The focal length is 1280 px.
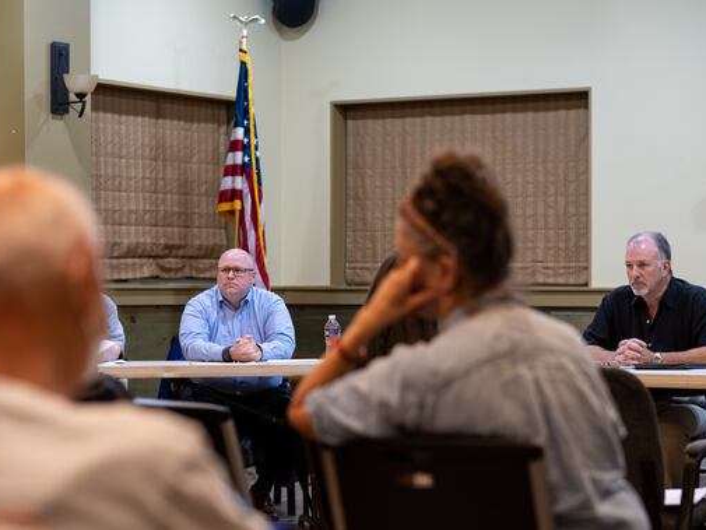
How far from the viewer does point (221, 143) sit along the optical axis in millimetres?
9177

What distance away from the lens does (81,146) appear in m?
7.81

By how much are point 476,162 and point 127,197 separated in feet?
21.1

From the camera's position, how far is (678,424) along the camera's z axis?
17.6 feet

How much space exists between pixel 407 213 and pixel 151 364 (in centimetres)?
369

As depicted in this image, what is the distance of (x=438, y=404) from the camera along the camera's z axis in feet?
7.41

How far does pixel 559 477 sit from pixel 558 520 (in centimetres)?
9

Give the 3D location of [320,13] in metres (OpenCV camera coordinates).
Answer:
(-0.24, -1.85, 9.44)

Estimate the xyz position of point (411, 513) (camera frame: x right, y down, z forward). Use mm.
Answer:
(106, 448, 2314)

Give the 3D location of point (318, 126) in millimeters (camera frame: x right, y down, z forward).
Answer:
(-258, -1024, 9498)

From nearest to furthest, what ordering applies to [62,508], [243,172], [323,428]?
1. [62,508]
2. [323,428]
3. [243,172]

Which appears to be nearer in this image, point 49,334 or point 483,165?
point 49,334

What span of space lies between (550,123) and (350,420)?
6930mm

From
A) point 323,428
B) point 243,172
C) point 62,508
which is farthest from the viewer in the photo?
point 243,172

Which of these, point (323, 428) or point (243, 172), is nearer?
point (323, 428)

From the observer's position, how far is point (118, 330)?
20.8 ft

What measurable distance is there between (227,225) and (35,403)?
7875 millimetres

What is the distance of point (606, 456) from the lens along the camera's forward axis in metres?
2.31

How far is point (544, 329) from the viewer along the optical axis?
2301 mm

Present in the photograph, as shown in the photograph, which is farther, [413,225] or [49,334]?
[413,225]

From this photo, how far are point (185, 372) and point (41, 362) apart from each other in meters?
4.46

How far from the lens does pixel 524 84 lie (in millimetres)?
8842

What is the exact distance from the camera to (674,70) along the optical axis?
27.9 ft
